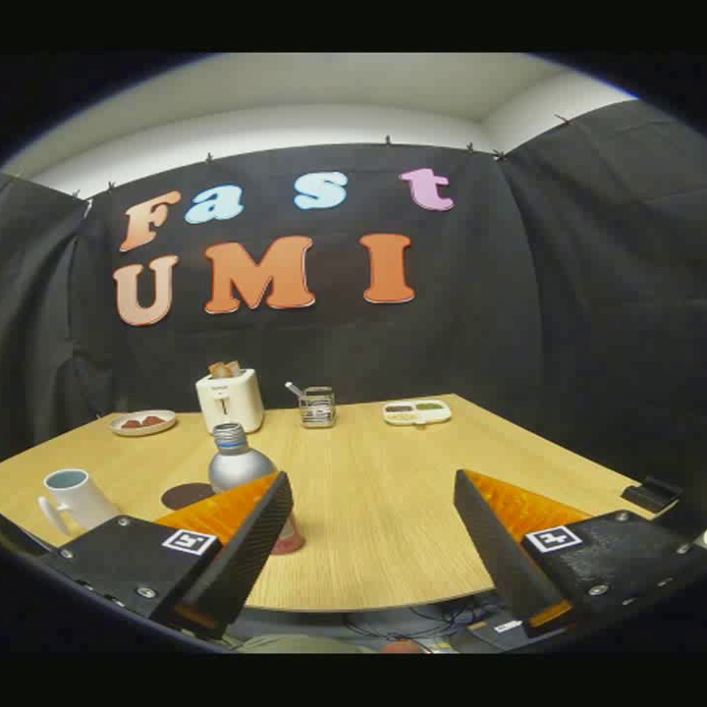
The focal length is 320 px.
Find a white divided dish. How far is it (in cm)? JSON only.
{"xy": [417, 410], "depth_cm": 79.6}
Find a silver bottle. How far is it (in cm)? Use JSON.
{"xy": [238, 461], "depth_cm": 24.9}
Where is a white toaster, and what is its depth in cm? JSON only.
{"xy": [230, 399], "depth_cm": 69.9}
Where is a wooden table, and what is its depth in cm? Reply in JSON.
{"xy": [375, 511], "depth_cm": 38.4}
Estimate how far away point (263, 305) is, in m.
0.944
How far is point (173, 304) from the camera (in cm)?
91.8
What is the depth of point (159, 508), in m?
0.364
